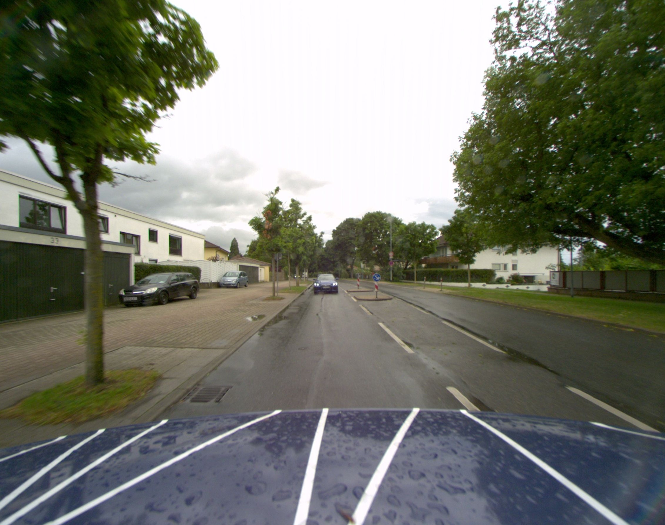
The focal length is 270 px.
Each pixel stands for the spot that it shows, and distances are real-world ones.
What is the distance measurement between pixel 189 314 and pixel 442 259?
125ft

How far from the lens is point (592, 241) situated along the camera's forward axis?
13.4 meters

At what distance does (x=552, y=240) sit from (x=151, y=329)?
19.5 metres

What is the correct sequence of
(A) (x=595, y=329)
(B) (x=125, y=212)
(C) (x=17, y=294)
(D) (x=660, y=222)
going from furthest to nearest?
(B) (x=125, y=212), (D) (x=660, y=222), (C) (x=17, y=294), (A) (x=595, y=329)

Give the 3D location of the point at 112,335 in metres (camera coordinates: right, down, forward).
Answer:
(-5.57, 1.86, 6.56)

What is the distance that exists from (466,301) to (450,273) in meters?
22.0

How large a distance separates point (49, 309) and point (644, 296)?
28.5 metres

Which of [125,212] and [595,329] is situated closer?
[595,329]

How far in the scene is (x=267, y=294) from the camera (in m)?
19.4

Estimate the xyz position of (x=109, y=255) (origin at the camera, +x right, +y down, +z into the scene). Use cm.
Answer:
(-1012, -30, 1189)

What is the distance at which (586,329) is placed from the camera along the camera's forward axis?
7185 mm

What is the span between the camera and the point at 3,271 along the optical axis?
7.91 meters

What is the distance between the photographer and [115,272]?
12.2 m

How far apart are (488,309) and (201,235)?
3287cm

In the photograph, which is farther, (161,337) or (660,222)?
(660,222)

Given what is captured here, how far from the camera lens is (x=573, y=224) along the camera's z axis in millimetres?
13123

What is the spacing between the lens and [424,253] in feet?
112

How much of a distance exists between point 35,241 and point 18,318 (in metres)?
2.55

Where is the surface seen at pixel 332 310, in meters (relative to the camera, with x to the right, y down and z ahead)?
(-0.02, 2.15, 11.77)

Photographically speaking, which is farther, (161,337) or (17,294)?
(17,294)

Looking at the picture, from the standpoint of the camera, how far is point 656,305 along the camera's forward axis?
15089 mm

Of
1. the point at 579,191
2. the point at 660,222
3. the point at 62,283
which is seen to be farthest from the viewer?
the point at 660,222

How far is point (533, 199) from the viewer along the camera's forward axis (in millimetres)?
13900
